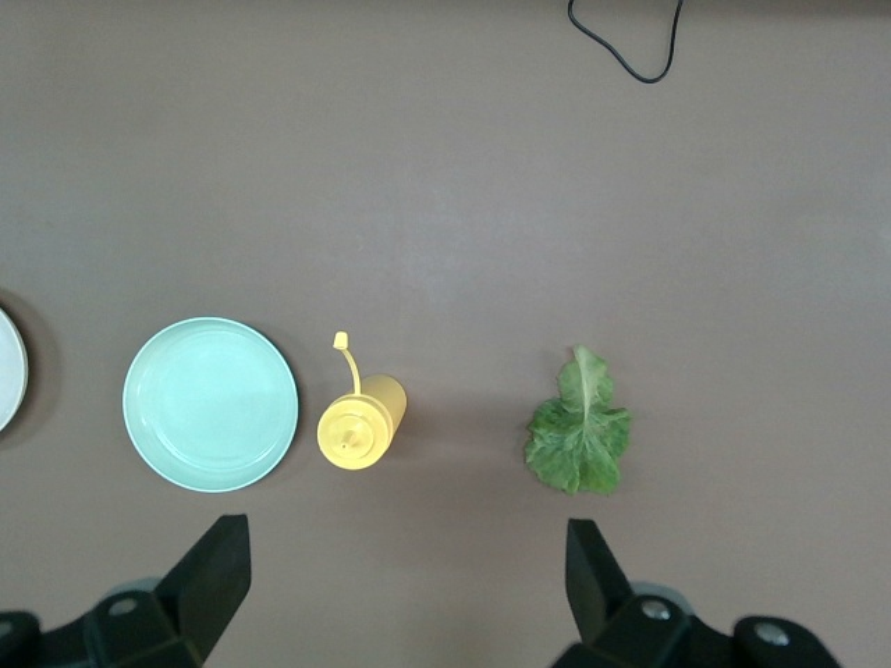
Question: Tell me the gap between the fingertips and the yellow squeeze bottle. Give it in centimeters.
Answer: 29.2 cm

